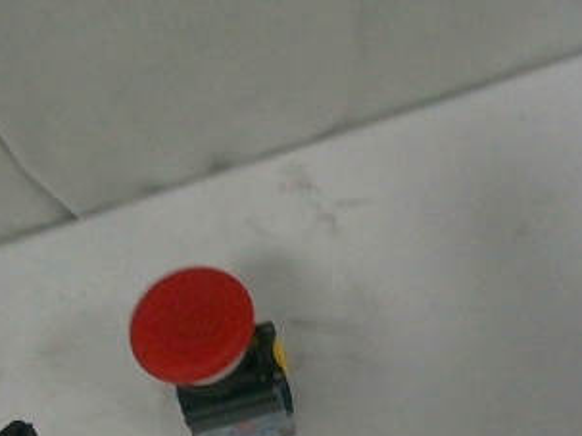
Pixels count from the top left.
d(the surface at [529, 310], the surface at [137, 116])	16.5 centimeters
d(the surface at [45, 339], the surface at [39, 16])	14.4 centimeters
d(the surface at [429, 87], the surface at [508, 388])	13.5 centimeters
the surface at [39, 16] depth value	23.5 centimeters
